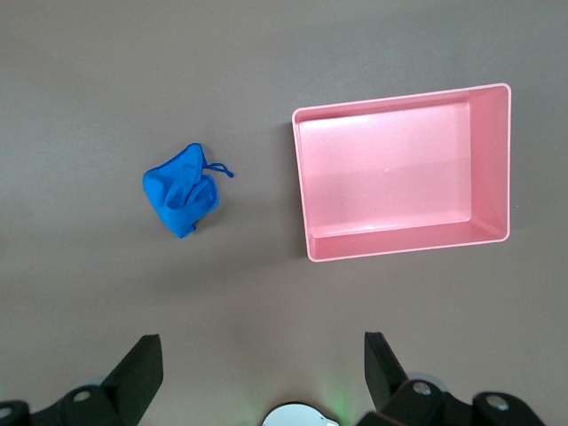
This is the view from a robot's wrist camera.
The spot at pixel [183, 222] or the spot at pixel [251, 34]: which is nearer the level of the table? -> The spot at pixel [251, 34]
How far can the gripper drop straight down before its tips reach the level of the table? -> 0.480m
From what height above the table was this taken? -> 0.628m
